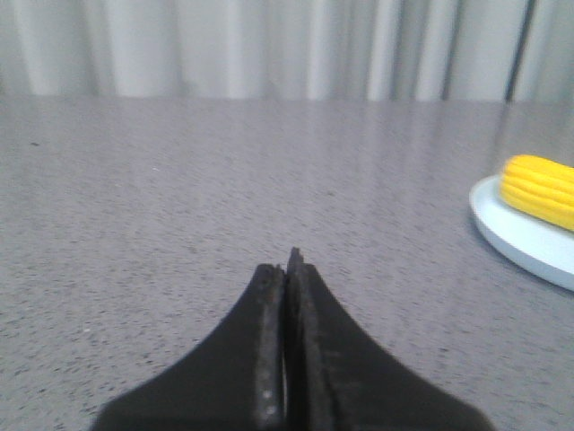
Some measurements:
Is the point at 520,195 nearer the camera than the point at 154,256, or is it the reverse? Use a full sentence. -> Between the point at 520,195 and the point at 154,256, the one more in the foreground is the point at 154,256.
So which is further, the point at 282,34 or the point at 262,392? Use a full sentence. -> Between the point at 282,34 and the point at 262,392, the object deeper in the scene is the point at 282,34.
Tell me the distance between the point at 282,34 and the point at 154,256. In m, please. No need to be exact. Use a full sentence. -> A string stretched from the point at 282,34 to the point at 154,256 would measure 0.49 metres.
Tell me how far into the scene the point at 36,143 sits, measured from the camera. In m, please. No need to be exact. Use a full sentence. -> From the lens, the point at 36,143 is about 0.53 metres away.
